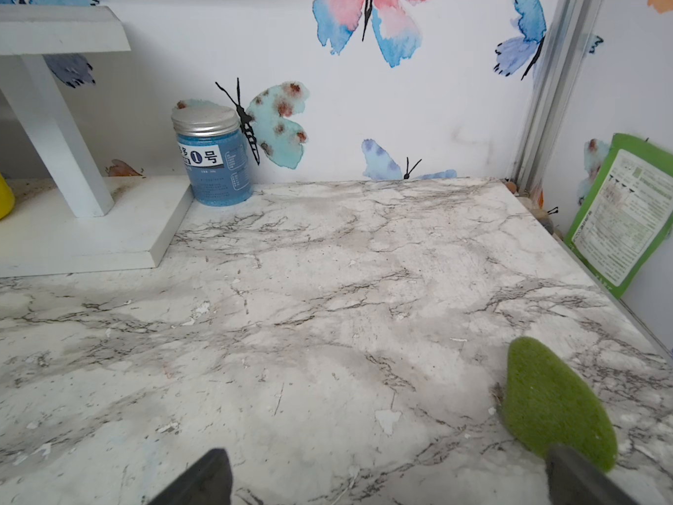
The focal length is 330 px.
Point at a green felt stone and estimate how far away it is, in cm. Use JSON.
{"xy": [554, 411], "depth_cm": 17.9}
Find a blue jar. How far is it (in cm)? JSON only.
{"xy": [209, 139], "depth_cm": 32.9}
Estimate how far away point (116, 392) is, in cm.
20.4
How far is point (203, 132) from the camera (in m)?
0.324
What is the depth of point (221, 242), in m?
0.322
